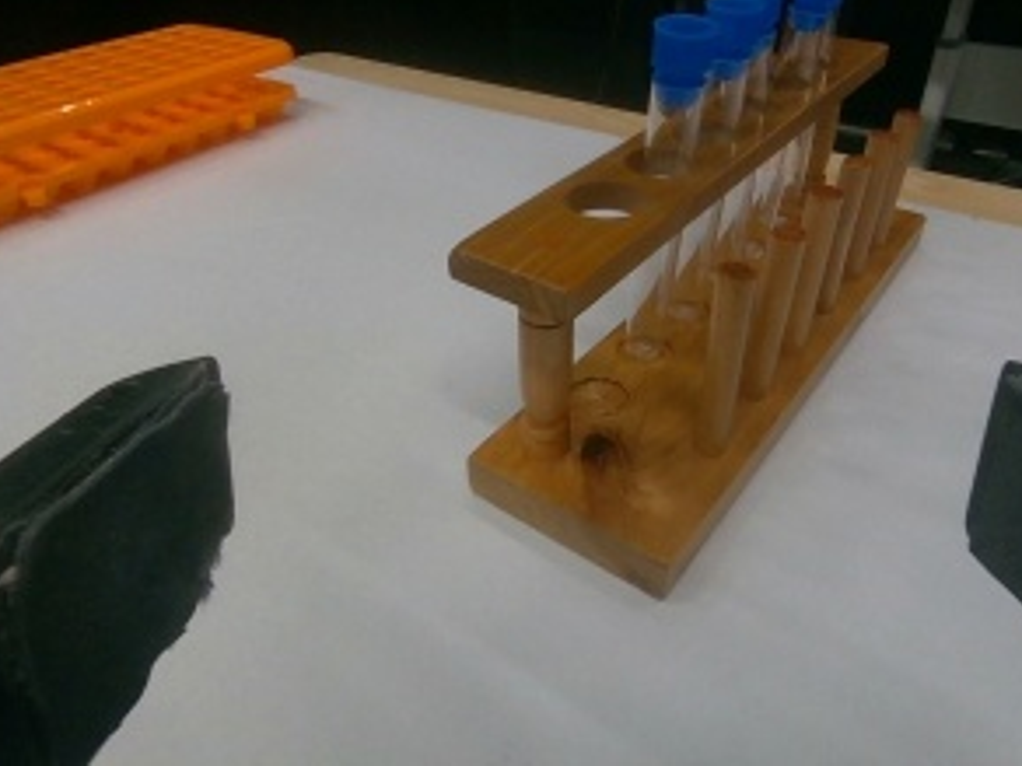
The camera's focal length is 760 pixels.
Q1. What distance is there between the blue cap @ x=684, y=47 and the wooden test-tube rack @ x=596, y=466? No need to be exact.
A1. ~12 centimeters

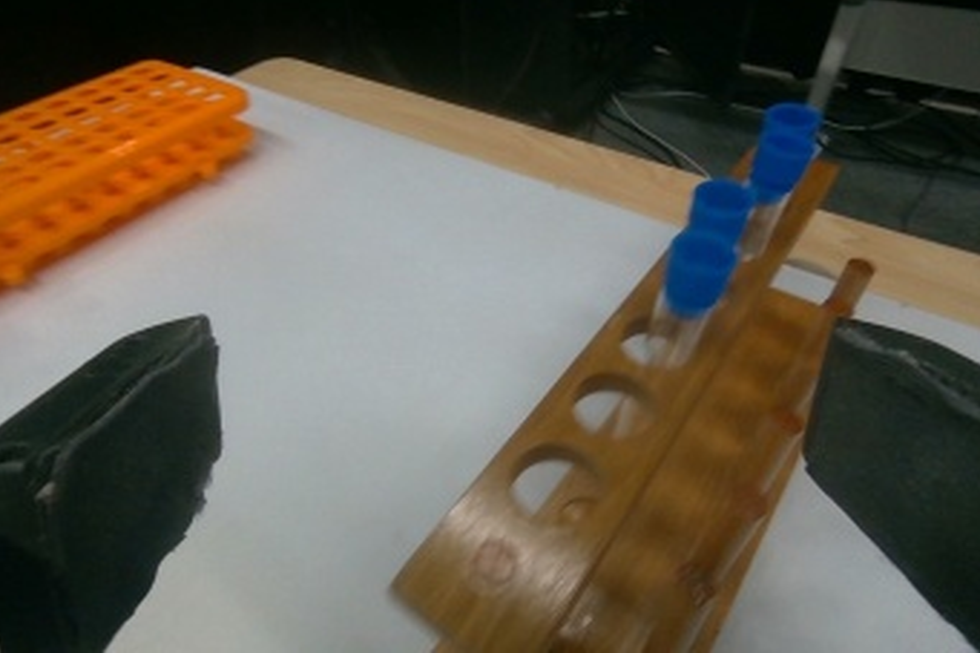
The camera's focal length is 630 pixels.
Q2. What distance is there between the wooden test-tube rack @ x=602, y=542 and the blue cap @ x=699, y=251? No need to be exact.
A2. ~8 centimeters

